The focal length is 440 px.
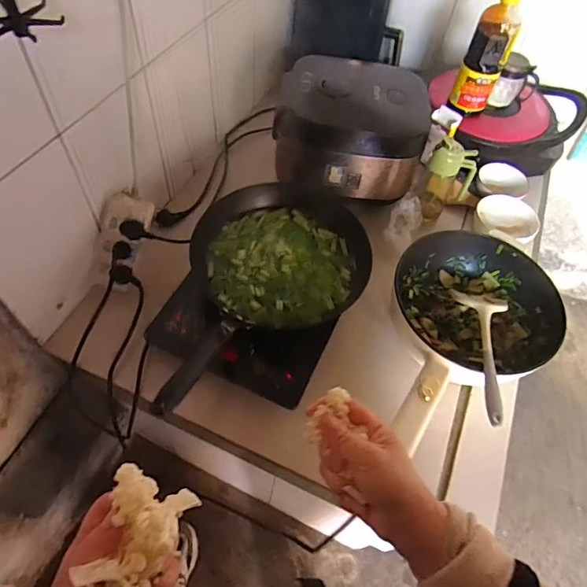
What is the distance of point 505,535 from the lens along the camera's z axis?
124.2cm

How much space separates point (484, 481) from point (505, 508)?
0.731 m

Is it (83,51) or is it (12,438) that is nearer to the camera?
(83,51)

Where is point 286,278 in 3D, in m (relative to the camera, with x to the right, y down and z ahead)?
(-0.011, -0.026, 0.752)

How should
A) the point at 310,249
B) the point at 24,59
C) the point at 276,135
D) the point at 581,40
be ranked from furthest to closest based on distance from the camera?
the point at 581,40, the point at 276,135, the point at 310,249, the point at 24,59

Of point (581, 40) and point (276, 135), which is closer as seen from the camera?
point (276, 135)

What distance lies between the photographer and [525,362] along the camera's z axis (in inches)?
28.24

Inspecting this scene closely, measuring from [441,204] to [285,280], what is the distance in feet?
1.497

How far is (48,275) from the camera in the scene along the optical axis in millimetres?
711

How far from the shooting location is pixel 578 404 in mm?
1466

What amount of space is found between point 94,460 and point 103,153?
2.764 feet

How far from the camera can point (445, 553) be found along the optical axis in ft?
1.113

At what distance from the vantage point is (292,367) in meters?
0.730

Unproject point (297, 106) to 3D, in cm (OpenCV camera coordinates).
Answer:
(0.8, -33.7, 79.5)

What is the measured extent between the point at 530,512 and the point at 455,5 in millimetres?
1410

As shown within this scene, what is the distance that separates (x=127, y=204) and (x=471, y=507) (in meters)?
0.750

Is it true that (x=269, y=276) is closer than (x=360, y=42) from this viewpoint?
Yes

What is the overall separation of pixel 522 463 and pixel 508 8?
119.6 centimetres

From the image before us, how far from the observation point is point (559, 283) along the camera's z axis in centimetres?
165.3

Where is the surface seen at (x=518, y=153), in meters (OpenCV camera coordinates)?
(0.513, -0.318, 1.004)

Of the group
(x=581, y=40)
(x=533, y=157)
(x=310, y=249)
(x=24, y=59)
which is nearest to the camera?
(x=24, y=59)

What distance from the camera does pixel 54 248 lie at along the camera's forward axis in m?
0.702

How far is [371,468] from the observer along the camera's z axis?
1.230 ft
